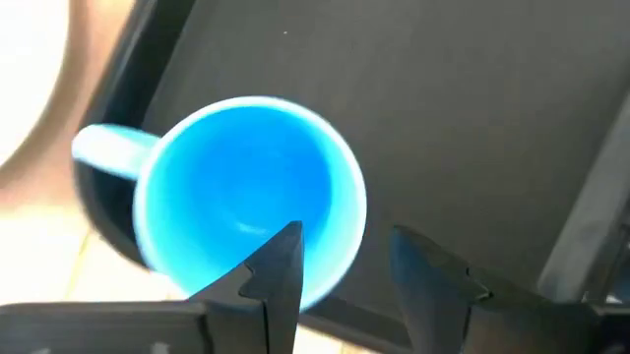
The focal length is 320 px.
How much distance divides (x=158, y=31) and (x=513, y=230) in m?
0.291

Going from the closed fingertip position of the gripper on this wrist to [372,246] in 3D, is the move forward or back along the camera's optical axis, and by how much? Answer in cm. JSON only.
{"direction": "forward", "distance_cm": 12.5}

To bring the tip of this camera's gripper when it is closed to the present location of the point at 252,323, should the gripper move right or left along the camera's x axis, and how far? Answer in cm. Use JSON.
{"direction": "left", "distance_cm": 2.0}

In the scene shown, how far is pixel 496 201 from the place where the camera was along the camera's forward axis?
0.247 m

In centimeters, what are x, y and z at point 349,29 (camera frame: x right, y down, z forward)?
(2.2, -10.3, 21.5)

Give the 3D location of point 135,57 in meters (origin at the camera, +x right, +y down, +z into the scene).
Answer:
(-0.108, -0.073, 0.187)

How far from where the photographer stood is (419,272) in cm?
7.9

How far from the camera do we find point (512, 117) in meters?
0.243

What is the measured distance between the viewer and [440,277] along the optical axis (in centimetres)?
6.9

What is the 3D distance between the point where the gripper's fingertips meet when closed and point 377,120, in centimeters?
13.5

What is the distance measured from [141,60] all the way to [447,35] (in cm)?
20.6

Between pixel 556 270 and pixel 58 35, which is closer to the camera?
pixel 58 35

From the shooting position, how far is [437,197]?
23.9 centimetres

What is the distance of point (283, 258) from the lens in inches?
3.03

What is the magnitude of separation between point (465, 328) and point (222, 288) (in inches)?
1.86

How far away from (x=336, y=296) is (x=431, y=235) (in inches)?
3.34

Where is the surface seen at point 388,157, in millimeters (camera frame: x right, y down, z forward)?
(51, -17, 229)

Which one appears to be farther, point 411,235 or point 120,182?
point 120,182

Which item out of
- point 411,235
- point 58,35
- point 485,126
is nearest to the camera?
point 411,235

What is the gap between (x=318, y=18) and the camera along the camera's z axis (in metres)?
0.213

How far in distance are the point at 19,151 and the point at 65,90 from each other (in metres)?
0.048

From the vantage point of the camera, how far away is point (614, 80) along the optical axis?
25.5 cm

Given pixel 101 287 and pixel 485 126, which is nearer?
pixel 101 287

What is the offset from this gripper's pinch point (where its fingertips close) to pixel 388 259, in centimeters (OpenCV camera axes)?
(4.2, 3.9, 12.7)

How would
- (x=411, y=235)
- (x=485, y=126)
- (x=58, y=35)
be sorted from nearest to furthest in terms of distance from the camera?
(x=411, y=235) < (x=58, y=35) < (x=485, y=126)

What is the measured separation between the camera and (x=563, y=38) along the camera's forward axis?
9.53 inches

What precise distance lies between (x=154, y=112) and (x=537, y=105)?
0.280m
